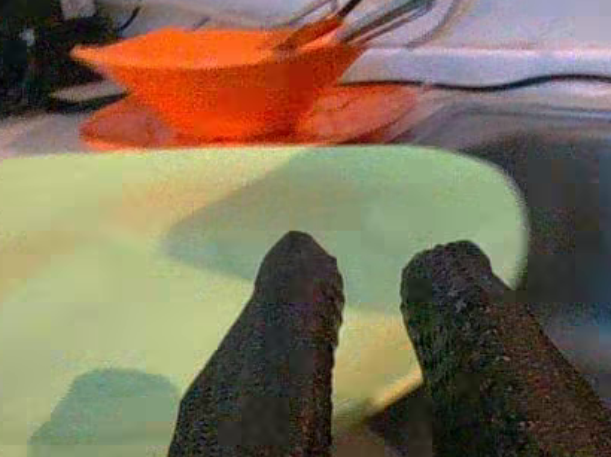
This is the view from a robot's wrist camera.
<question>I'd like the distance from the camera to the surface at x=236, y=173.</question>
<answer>Approximately 28.1 cm</answer>
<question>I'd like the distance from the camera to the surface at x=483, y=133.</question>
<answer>Approximately 41.0 cm</answer>
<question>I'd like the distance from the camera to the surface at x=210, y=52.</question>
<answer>Approximately 47.1 cm</answer>
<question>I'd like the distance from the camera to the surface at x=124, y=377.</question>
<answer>Approximately 15.3 cm</answer>
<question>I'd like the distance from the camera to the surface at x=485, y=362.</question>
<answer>Approximately 7.0 cm</answer>
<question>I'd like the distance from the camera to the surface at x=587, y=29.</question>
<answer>Approximately 46.4 cm</answer>
